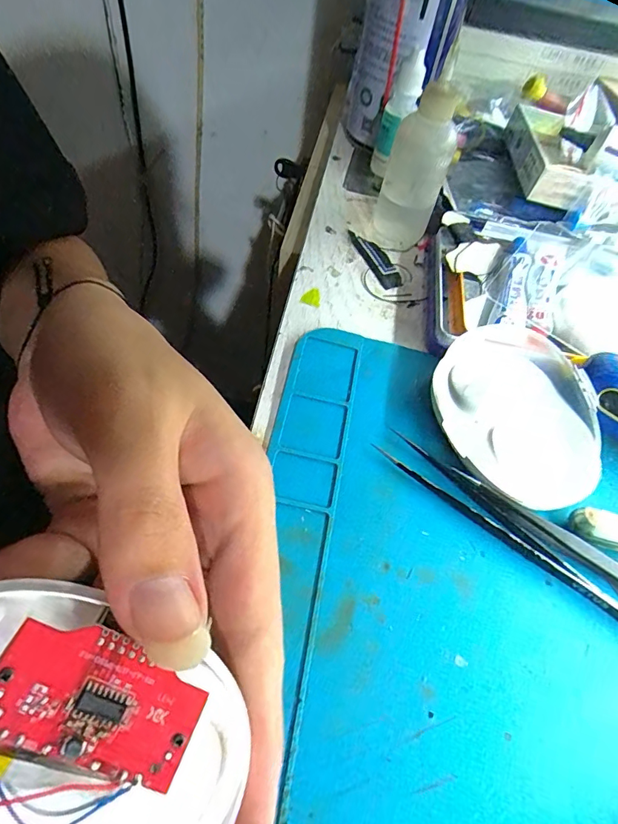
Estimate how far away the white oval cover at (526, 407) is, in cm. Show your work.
Opposite edges: (521, 327), (521, 506)
Physical size: about 8.4 cm
Apparent size = 506 - 327 = 179 px
Focal length: about 470 px
Distance = focal length * physical size / apparent size = 470 * 8.4 / 179 = 22.1 cm
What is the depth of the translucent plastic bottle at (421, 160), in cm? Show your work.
Opposite edges: (456, 42), (386, 250)
Physical size: about 12.9 cm
Apparent size = sqrt((456 - 386)^2 + (250 - 42)^2) = 219 px
Distance = focal length * physical size / apparent size = 470 * 12.9 / 219 = 27.7 cm
